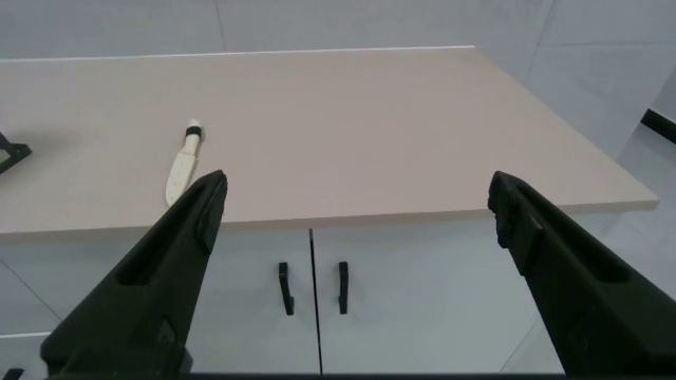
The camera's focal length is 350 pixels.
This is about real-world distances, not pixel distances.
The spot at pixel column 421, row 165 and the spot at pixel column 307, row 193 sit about 6 inches from each other.
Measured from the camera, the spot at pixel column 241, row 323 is 22 inches away.
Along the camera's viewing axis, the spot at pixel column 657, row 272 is 47 inches out.
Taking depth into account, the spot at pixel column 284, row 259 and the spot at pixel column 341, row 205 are 4 inches apart.
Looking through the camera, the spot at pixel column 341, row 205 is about 16 inches away.
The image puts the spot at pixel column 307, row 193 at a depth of 17 inches.
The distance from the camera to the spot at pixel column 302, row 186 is 17 inches.
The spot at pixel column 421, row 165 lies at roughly 18 inches from the camera.
